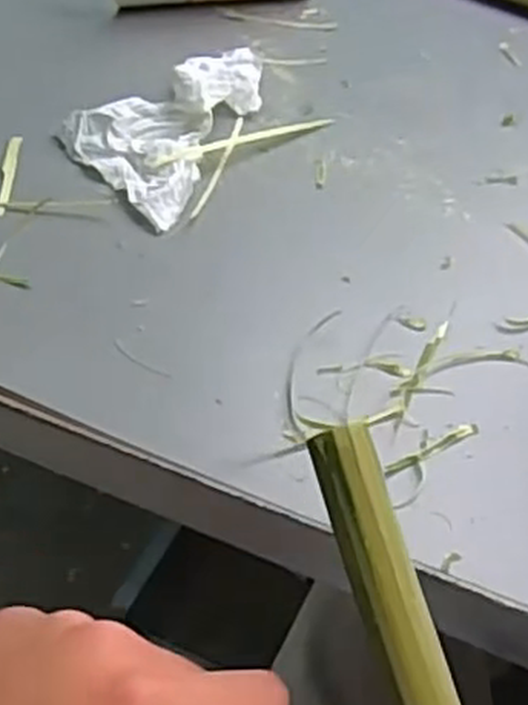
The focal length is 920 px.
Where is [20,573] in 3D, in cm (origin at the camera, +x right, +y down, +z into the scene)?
(-31.7, 28.7, 117.3)

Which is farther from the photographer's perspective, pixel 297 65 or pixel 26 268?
pixel 297 65

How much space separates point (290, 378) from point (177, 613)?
2.763ft

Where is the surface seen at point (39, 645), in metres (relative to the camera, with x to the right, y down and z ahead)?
(-0.061, 0.079, 0.243)

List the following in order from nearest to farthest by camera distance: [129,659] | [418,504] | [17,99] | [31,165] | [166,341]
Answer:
[129,659] → [418,504] → [166,341] → [31,165] → [17,99]

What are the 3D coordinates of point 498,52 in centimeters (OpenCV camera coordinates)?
(12.9, -16.4, 52.6)

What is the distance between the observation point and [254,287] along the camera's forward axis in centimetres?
37.0

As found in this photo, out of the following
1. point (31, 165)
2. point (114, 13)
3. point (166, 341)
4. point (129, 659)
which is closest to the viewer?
point (129, 659)

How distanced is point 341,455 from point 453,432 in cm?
7.9

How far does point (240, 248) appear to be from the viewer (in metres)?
0.390

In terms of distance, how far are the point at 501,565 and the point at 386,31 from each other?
0.354 metres

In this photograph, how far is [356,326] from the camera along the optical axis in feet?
1.173

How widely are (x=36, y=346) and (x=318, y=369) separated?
10.5 cm

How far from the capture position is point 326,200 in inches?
16.46

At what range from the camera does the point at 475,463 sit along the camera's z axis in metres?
0.314

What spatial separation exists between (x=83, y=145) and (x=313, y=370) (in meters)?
0.167

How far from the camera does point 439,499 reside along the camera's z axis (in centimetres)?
30.1

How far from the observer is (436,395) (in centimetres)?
33.5

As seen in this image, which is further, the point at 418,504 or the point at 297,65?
the point at 297,65

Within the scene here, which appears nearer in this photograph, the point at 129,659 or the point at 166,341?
the point at 129,659

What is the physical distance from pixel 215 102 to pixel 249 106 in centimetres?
2.0

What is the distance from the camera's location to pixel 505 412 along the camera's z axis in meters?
0.333

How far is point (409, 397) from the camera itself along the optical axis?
0.334m
